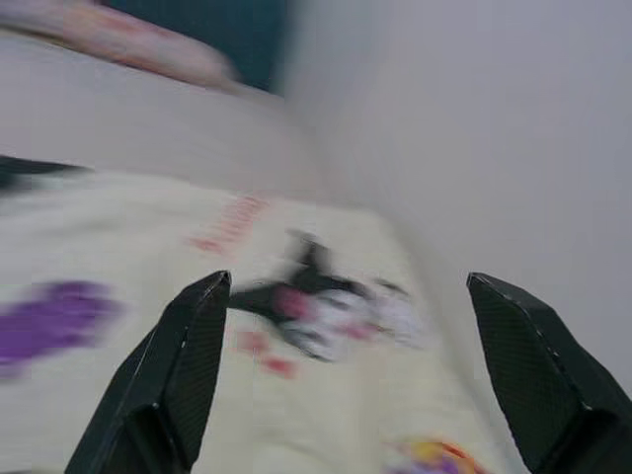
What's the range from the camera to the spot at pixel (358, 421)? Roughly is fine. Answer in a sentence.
The spot at pixel (358, 421) appears at a camera distance of 0.36 m.

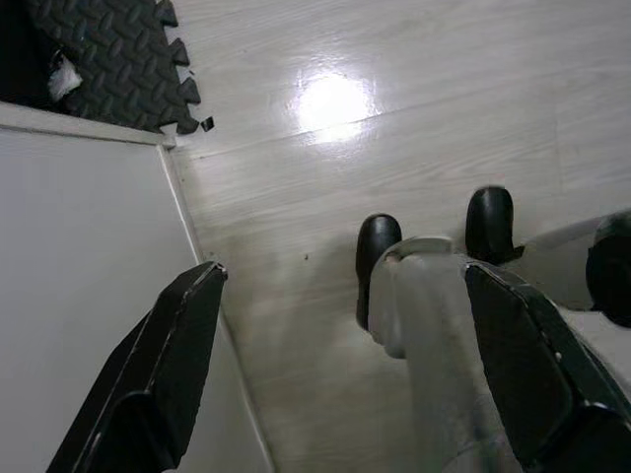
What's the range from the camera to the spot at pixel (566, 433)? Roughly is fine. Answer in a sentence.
The spot at pixel (566, 433) appears at a camera distance of 0.07 m.

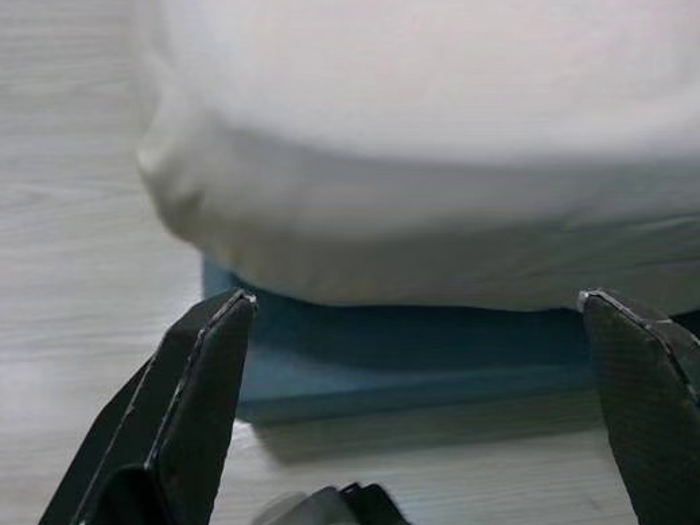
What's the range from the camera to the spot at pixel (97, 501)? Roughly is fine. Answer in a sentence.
The spot at pixel (97, 501) appears at a camera distance of 0.07 m.

